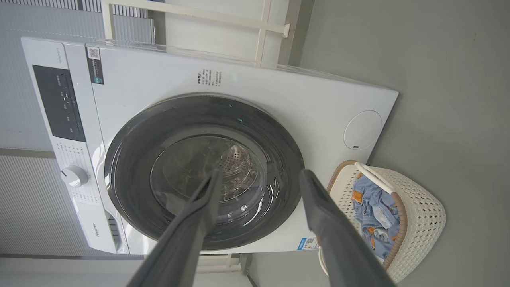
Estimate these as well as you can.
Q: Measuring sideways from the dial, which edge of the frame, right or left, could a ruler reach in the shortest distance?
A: left
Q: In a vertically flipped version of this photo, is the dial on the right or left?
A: left
